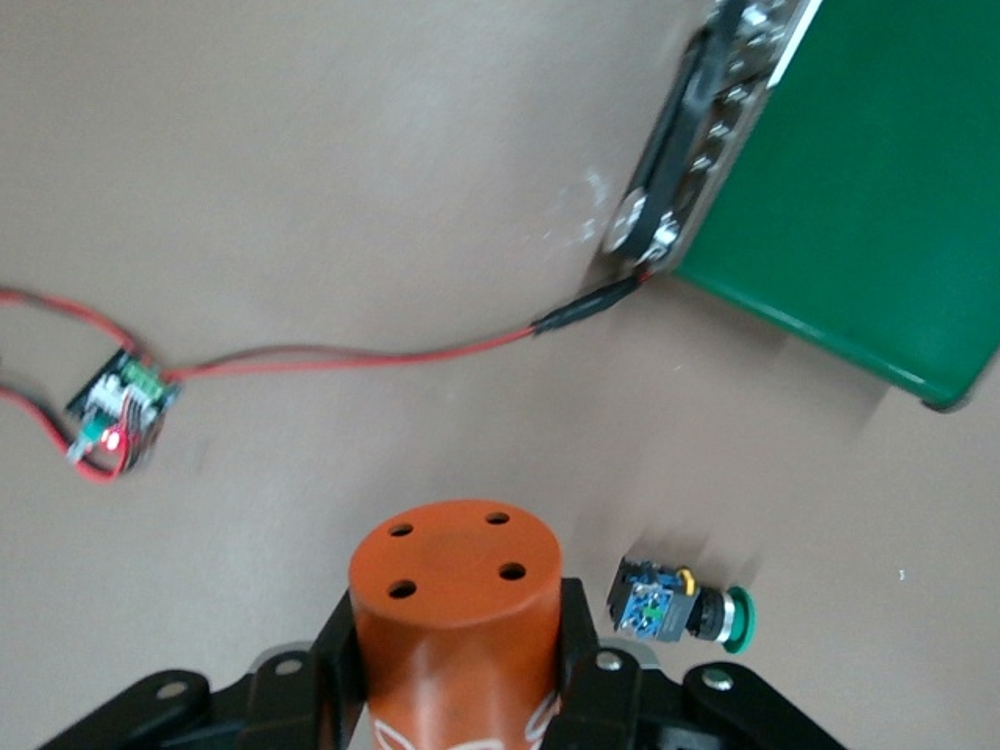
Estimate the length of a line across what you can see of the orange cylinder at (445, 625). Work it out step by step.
Actual size ≈ 4.1 cm
Edges: (355, 625), (558, 625)
Size in pixels = 558 − 355 = 203 px
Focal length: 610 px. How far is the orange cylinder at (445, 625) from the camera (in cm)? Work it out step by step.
Distance from the camera = focal length × actual size / size in pixels = 610 × 4.1 / 203 = 12.3 cm
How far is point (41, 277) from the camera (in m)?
0.295
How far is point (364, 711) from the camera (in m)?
0.314
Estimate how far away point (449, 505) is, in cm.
15.1
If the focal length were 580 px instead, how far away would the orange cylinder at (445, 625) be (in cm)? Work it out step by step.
Distance from the camera = focal length × actual size / size in pixels = 580 × 4.1 / 203 = 11.7 cm
